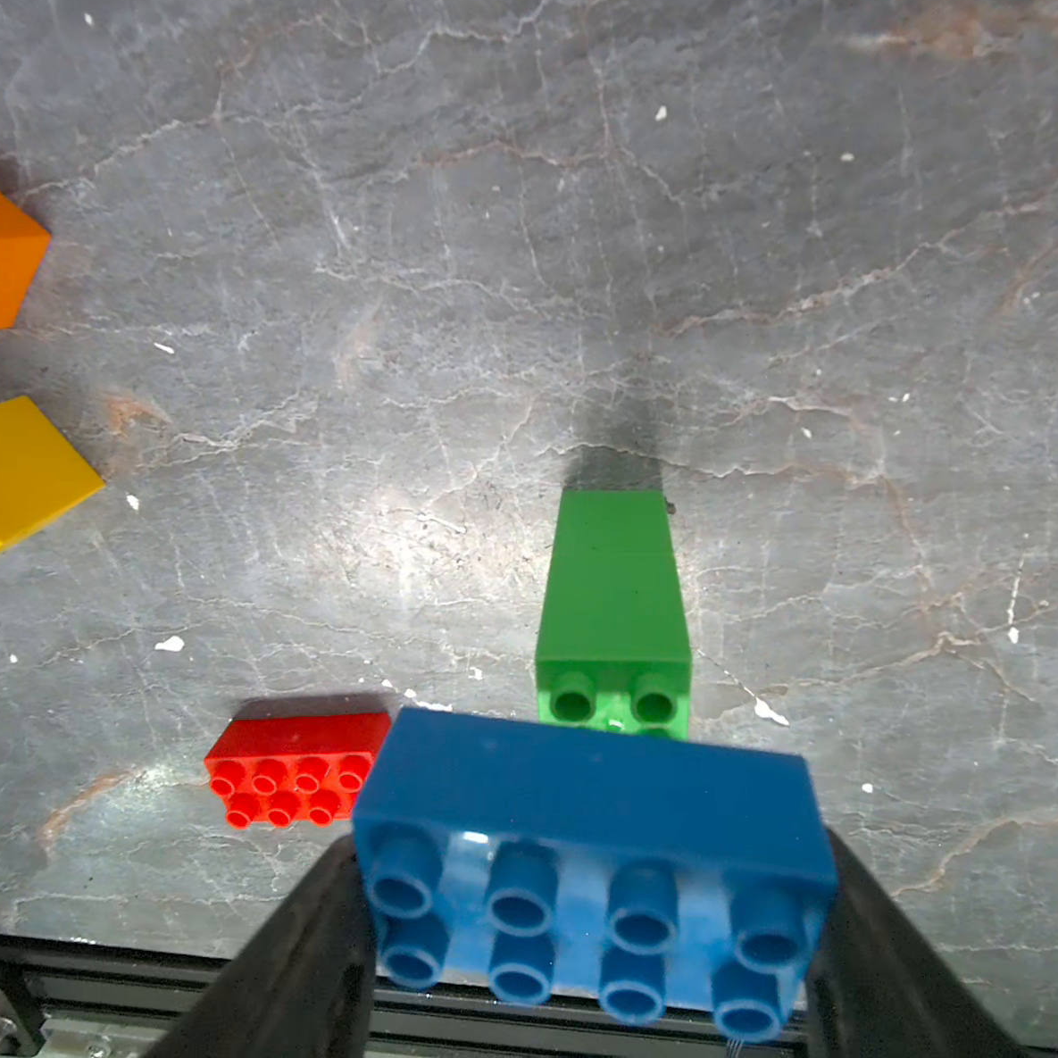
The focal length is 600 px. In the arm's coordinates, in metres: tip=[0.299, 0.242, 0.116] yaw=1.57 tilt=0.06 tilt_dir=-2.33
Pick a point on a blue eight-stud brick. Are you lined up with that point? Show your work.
Blue eight-stud brick: pixel (595, 822)
Spot straight below the gripper: (589, 863)
Error right in the image ≈ 0.001 m
Error up in the image ≈ 0.019 m
Image right, in the arm's axes = (cos(yaw), sin(yaw)) = (cos(1.57), sin(1.57)) = (0.001, 1.000)
Image up, in the arm's axes = (-sin(yaw), cos(yaw)) = (-1.000, 0.001)
Move = error right * image right + error up * image up = 0.001 * (0.001, 1.000) + 0.019 * (-1.000, 0.001) = (-0.019, 0.001) m
Target = tip + move = (0.299, 0.242) + (-0.019, 0.001) = (0.280, 0.243) m
Length of the move = sqrt((-0.019)^2 + 0.001^2) = 0.019 m
Lined up (within 0.02 m)? 0.019 < 0.02, so yes
